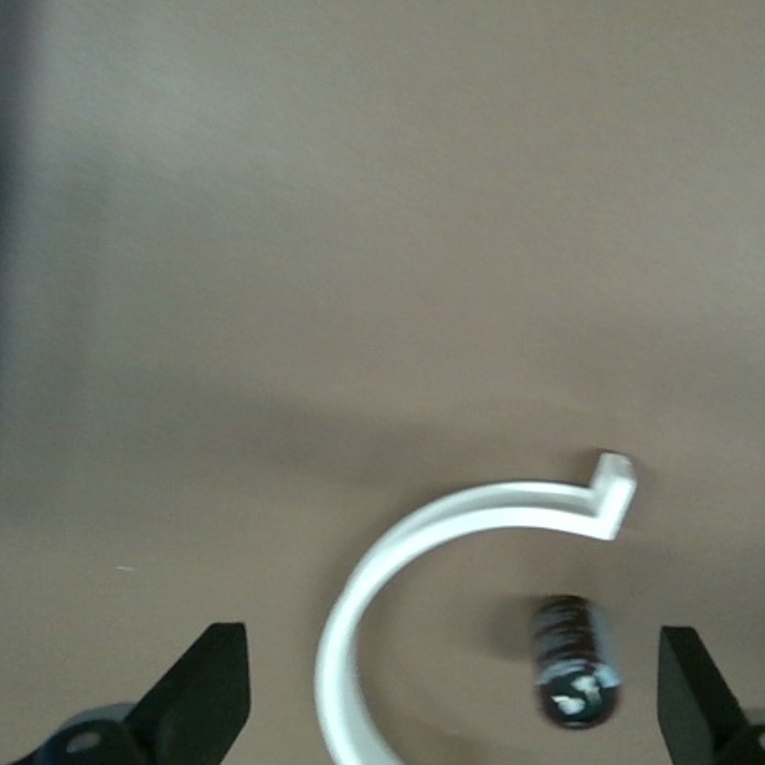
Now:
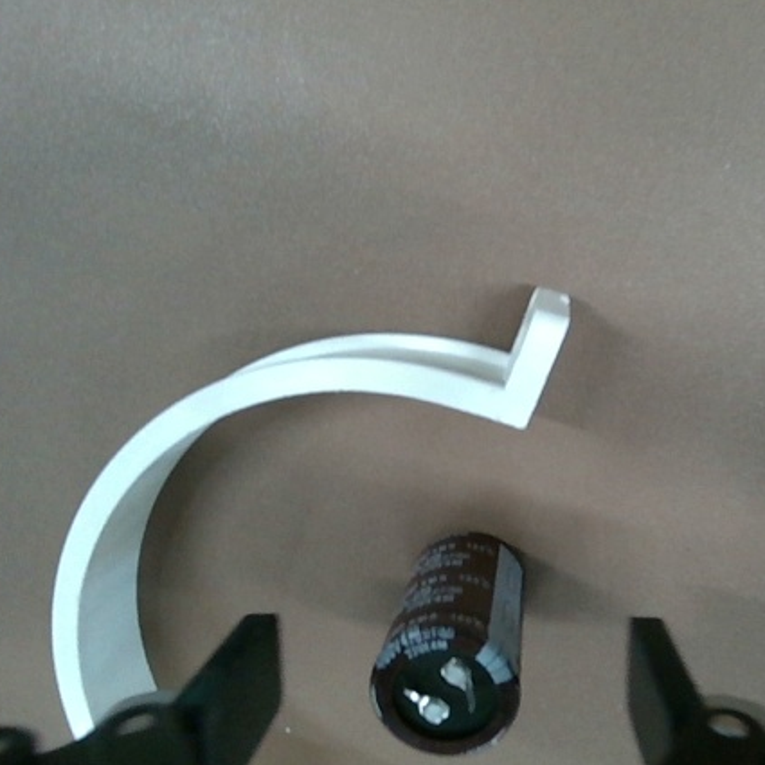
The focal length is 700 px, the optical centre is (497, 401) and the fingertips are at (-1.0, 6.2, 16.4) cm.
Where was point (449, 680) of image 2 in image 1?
[579, 687]
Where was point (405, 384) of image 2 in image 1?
[533, 520]
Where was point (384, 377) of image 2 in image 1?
[518, 517]
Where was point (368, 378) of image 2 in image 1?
[508, 519]
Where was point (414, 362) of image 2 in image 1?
[536, 505]
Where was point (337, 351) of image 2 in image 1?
[483, 501]
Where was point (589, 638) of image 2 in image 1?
[645, 652]
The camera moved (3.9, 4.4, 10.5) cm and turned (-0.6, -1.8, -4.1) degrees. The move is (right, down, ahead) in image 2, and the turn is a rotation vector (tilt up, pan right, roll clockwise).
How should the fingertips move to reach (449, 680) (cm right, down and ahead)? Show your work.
Same point in image 1: (579, 687)
Lens distortion: small
With the camera's turn undone = (579, 687) rotated by (0.6, 1.8, 4.1) degrees = (581, 685)
Shift in x = 581 - 449 = 132 px
Pixels from centre = 581 - 497 = 84 px
Depth = (focal length × move right - pixels from centre × move ahead) / shift = (700 × 3.9 - 84 × 10.5) / 132 = (2730 - 882) / 132 = 1848 / 132 = 14.0 cm
Right of the camera = (x - centre x) × depth / focal length = (449 - 497) × 14.0 / 700 = -1.0 cm
Down from the camera = (y - centre y) × depth / focal length = (680 - 401) × 14.0 / 700 = 5.6 cm
From the fingertips = (right, down, depth) - fingertips = (-1.0, 5.6, 14.0) - (-1.0, 6.2, 16.4) = (0.0, -0.6, -2.4) cm
Between the fingers? yes
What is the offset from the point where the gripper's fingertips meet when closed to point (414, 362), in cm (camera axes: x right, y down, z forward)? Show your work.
Same point in image 1: (536, 505)
Lens distortion: small
With the camera's turn undone = (536, 505) rotated by (0.6, 1.8, 4.1) degrees = (551, 501)
Shift in y = 501 - 362 = 139 px
Pixels from centre = 501 - 401 = 100 px
Depth = (focal length × move down - pixels from centre × move ahead) / shift = (700 × 4.4 - 100 × 10.5) / 139 = (3080 - 1050) / 139 = 2030 / 139 = 14.6 cm
Right of the camera = (x - centre x) × depth / focal length = (414 - 497) × 14.6 / 700 = -1.7 cm
Down from the camera = (y - centre y) × depth / focal length = (362 - 401) × 14.6 / 700 = -0.8 cm
From the fingertips = (right, down, depth) - fingertips = (-1.7, -0.8, 14.6) - (-1.0, 6.2, 16.4) = (-0.7, -7.0, -1.8) cm
Between the fingers? no
